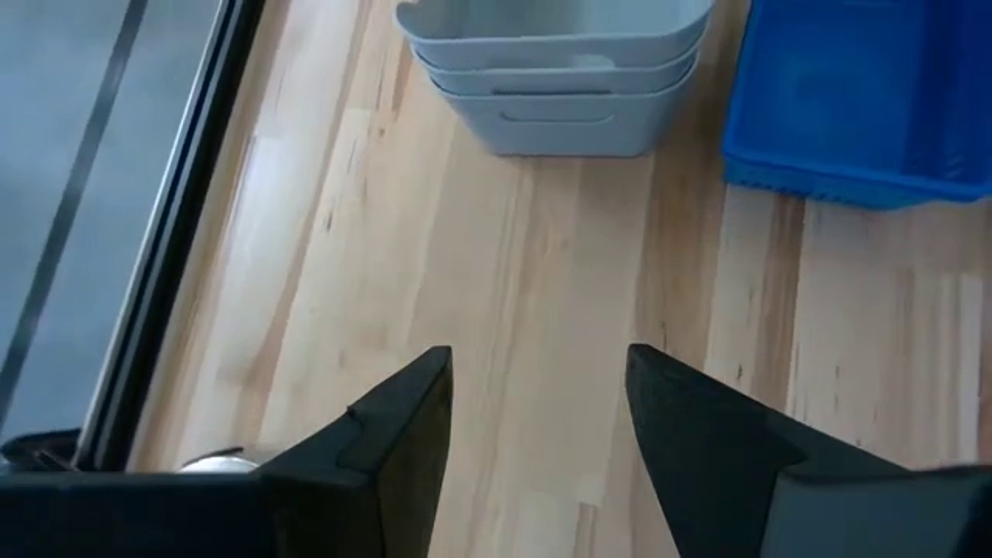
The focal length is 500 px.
For alignment with the blue basket at [859, 121], what lateral step should the arm take?
[1] 19.9 cm to the right
[2] 19.9 cm to the left

[1] 19.9 cm to the right

State the distance between the gripper fingertips and the grey basket at [524, 124].
[1] 11.7 cm
[2] 20.1 cm

[2] 20.1 cm

Would a 30 cm advance of the TCP along its approach vector fall short of the blue basket at [859, 121]?
[1] Yes
[2] No

[2] No

To aim the TCP right at the blue basket at [859, 121], is that up or down in the image?
[1] down
[2] up

[2] up

